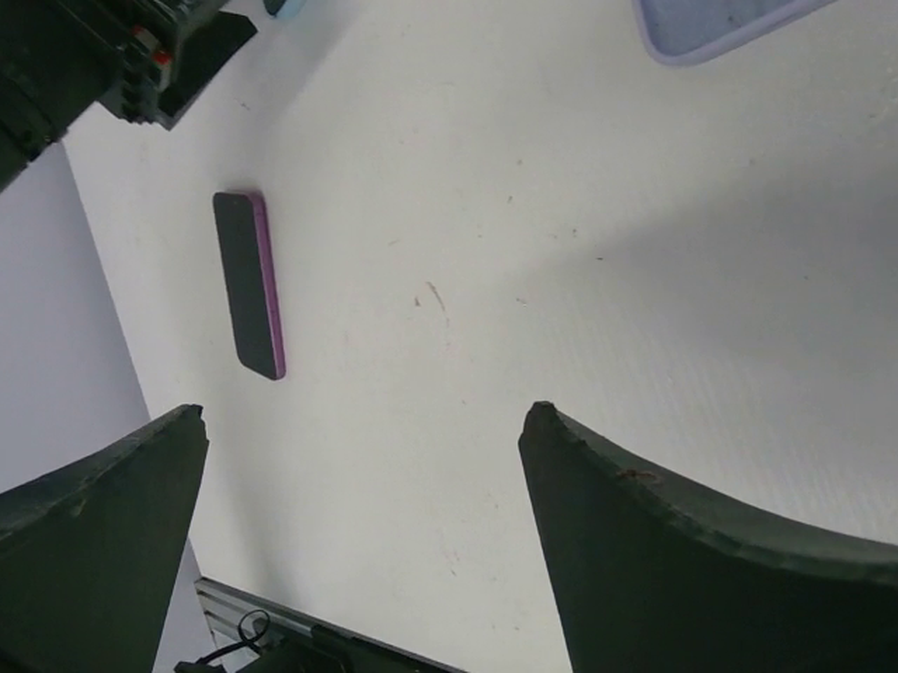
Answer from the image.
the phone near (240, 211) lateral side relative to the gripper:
left
